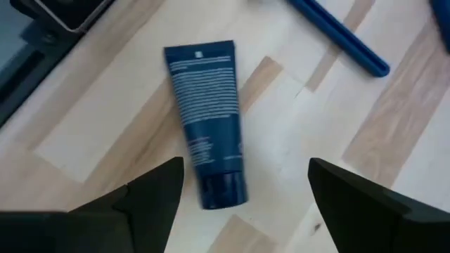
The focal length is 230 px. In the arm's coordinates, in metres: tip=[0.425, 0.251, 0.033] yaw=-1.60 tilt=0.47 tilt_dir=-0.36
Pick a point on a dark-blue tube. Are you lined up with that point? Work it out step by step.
Dark-blue tube: at (200, 63)
Spot straight below the gripper: (238, 163)
Gap right in the image ≈ -0.021 m
Gap up in the image ≈ 0.058 m
Image right, in the arm's axes = (cos(yaw), sin(yaw)) = (cos(-1.60), sin(-1.60)) = (-0.029, -1.000)
Image up, in the arm's axes = (-sin(yaw), cos(yaw)) = (1.000, -0.029)
Move = gap right × image right + gap up × image up = -0.021 × (-0.029, -1.000) + 0.058 × (1.000, -0.029) = (0.059, 0.019) m
Goal = tip + move = (0.425, 0.251) + (0.059, 0.019) = (0.484, 0.270) m
Length of the move = √(0.059² + 0.019²) = 0.062 m
Lined up (within 0.02 m)? 0.062 ≥ 0.02, so no
